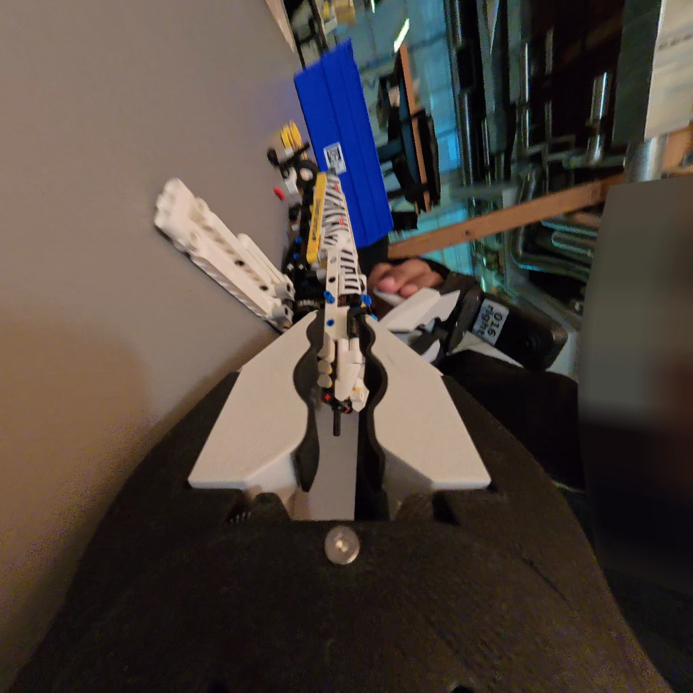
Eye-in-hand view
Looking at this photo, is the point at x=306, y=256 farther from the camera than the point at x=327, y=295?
Yes

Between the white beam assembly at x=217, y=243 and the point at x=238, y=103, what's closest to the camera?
The white beam assembly at x=217, y=243

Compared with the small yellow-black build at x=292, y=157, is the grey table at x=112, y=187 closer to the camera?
Yes

